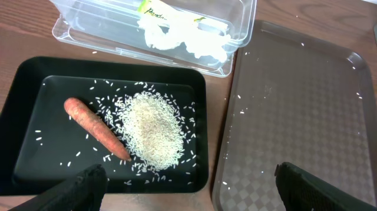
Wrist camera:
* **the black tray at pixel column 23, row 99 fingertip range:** 12 inches.
